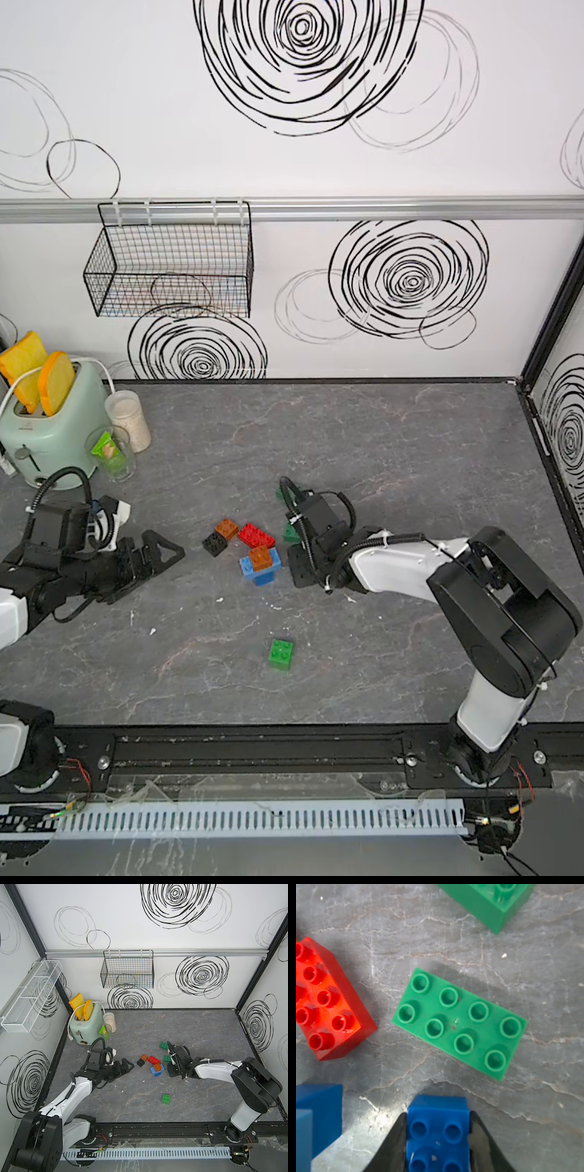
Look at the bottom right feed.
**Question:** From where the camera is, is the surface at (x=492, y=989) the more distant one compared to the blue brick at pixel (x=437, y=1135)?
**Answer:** Yes.

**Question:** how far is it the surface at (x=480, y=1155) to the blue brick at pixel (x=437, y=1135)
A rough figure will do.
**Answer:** Roughly 2 cm.

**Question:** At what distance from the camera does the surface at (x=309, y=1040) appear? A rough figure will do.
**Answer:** Roughly 9 cm.

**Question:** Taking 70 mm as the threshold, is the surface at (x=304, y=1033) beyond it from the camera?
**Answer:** Yes.

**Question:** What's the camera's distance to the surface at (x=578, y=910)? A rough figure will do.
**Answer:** Roughly 10 cm.

